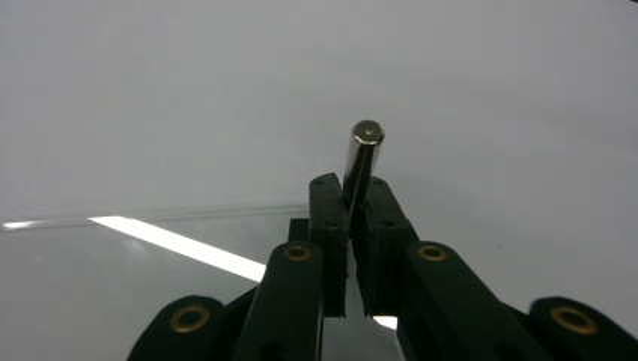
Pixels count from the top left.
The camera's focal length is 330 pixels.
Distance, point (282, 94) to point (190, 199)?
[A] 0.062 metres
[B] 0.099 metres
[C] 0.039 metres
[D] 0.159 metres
[A]
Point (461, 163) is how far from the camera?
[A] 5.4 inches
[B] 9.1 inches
[A]
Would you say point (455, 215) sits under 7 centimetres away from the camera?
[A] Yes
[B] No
[B]
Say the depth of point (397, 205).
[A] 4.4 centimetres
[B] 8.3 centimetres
[B]
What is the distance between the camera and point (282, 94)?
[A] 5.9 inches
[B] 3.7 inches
[A]
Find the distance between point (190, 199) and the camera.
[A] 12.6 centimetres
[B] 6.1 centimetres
[A]
